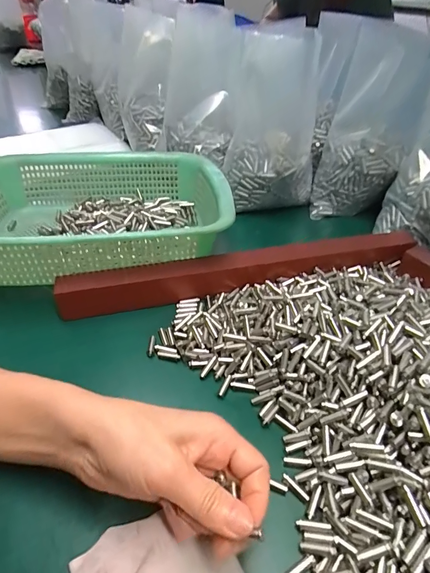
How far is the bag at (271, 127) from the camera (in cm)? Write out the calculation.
Opposite edges: (279, 21), (265, 209)
Physical size ≈ 26.8 cm
Size in the image = √((279 - 265)² + (209 - 21)²) = 189 px
Focal length ≈ 350 px
Depth = focal length · physical size / size in the image = 350 · 26.8 / 189 = 49.6 cm
